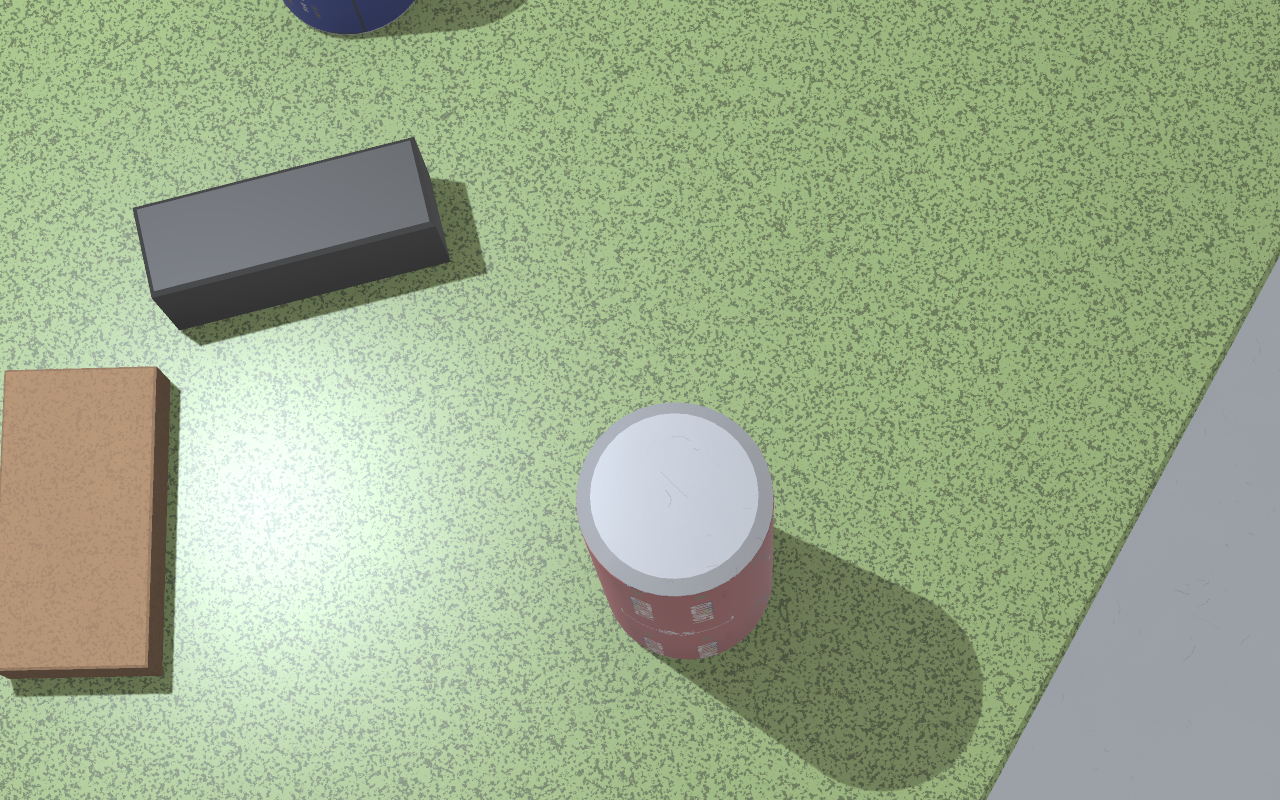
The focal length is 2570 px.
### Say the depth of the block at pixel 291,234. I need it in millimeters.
Approximately 803mm.

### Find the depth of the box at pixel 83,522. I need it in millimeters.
Its depth is about 806mm.

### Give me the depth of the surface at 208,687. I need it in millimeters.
The depth is 814mm.

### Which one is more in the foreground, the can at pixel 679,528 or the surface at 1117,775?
The can at pixel 679,528, by the look of it.

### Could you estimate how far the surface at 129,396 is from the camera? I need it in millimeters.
Looks like 815mm.

